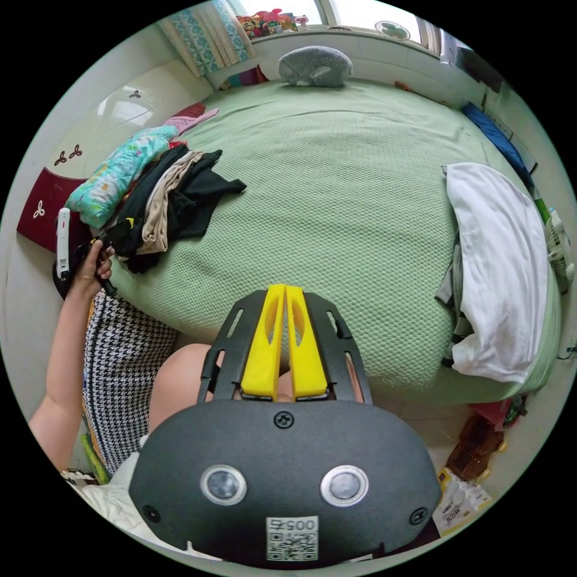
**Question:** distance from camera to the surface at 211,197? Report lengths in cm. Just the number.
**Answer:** 34.6

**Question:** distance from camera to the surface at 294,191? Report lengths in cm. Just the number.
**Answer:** 31.6

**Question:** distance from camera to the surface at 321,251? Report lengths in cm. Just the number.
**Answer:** 28.0

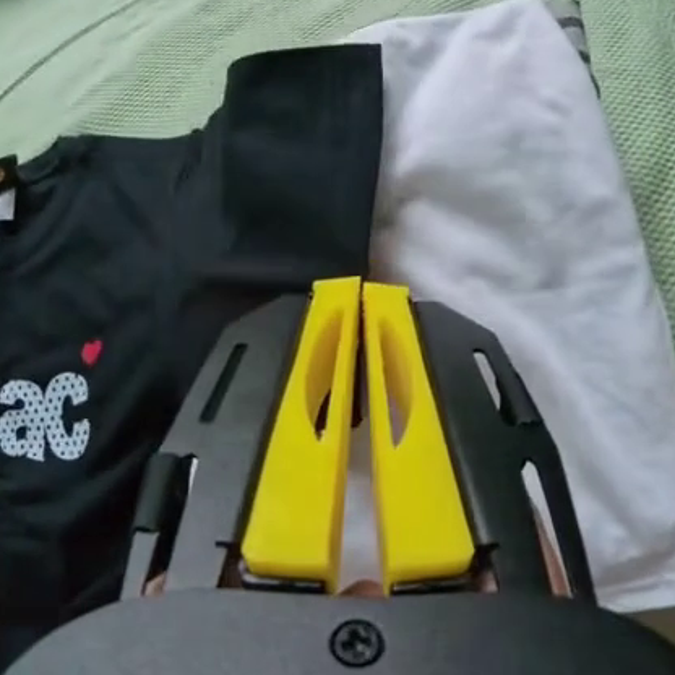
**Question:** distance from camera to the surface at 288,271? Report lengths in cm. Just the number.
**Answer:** 25.8

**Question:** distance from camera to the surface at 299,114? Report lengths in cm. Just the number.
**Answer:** 25.5

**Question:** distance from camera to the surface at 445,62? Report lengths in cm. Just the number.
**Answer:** 25.9

